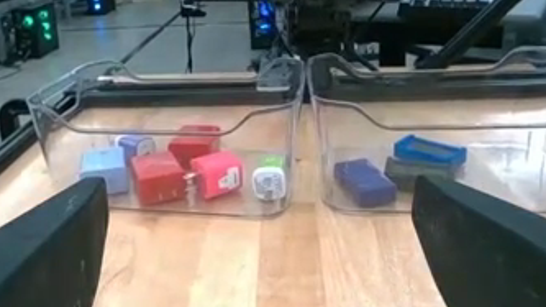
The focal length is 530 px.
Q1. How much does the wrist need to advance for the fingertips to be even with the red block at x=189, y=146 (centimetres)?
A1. About 34.6 centimetres.

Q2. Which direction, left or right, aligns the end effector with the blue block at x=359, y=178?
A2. Right, no doubt.

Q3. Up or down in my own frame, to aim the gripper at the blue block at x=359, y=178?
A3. It's down.

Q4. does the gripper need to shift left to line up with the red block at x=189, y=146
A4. yes

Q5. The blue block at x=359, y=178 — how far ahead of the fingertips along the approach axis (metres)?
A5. Around 0.307 metres forward.

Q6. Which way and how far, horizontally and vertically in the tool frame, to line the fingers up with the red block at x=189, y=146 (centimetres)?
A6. It's 3.0 centimetres left and 15.0 centimetres down in the gripper's frame.

